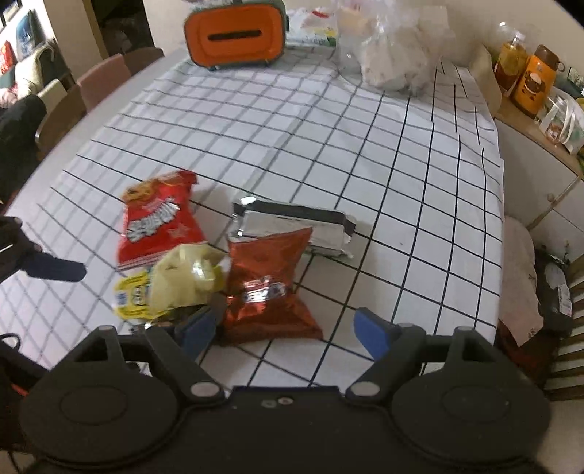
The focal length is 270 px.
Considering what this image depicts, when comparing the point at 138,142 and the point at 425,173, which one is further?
the point at 138,142

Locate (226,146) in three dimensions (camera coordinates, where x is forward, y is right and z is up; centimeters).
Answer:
(34.3, -8.2, 13.8)

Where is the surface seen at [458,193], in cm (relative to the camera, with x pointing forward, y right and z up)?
(30.3, 22.7, 7.3)

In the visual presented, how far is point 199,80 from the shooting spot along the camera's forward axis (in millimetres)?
439

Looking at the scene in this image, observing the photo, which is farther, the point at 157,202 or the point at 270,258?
the point at 157,202

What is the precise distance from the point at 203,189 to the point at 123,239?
112 millimetres

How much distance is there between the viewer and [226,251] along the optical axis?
0.271m

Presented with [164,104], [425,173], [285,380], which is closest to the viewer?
[285,380]

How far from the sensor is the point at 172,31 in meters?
0.784

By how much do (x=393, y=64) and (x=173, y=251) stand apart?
0.432m

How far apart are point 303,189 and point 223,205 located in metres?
0.093

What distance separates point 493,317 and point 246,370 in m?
0.263

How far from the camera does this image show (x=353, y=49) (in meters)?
0.371

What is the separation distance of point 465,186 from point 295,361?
31.3 centimetres

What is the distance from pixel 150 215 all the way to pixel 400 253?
26.3 centimetres

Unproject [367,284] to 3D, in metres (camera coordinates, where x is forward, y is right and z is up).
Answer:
(0.252, 0.077, -0.035)

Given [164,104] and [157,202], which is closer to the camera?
[157,202]

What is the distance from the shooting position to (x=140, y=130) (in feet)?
1.229

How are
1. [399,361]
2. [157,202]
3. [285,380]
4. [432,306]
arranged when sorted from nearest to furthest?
[399,361] < [285,380] < [432,306] < [157,202]

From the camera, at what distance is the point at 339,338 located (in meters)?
0.230

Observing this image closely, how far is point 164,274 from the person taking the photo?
200 mm

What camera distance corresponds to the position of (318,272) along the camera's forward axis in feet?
0.850

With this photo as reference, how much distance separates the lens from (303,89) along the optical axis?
407 millimetres
